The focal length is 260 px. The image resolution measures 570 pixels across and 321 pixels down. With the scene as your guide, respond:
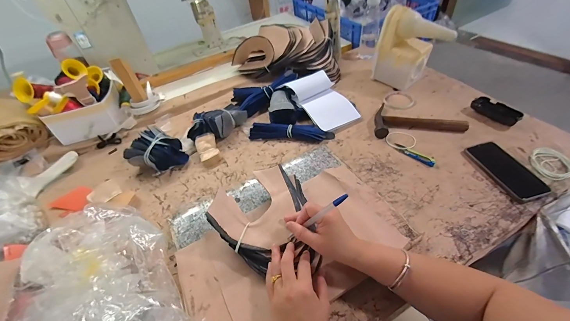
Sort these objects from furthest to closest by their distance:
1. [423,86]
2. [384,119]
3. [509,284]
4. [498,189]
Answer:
1. [423,86]
2. [384,119]
3. [498,189]
4. [509,284]

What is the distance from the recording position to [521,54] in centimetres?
207.3

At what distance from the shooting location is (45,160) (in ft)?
2.32

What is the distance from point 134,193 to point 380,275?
54.9 cm

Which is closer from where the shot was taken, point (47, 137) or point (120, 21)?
point (47, 137)

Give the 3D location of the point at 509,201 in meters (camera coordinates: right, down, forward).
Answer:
(0.443, 0.080, 0.506)

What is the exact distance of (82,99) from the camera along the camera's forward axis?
2.308 ft

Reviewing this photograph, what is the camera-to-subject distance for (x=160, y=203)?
59.1 cm

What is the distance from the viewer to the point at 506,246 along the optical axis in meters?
0.57

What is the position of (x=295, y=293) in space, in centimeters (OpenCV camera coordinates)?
(1.4, 18.6, 36.0)

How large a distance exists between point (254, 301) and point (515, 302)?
343 mm

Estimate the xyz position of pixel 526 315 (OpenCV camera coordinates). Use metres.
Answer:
(0.273, 0.175, 0.291)

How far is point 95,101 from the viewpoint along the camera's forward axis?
28.55 inches

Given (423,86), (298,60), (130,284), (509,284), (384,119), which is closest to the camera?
(509,284)

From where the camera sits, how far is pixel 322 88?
30.87 inches

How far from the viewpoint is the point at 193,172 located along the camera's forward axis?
64.8cm

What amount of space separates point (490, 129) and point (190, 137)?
0.77 m

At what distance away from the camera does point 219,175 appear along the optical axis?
633 mm

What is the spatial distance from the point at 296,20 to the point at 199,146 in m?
0.89

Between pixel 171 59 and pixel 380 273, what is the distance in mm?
1085

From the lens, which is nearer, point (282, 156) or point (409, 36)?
point (282, 156)

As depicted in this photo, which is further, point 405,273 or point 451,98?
point 451,98

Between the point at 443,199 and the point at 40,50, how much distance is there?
1363 mm
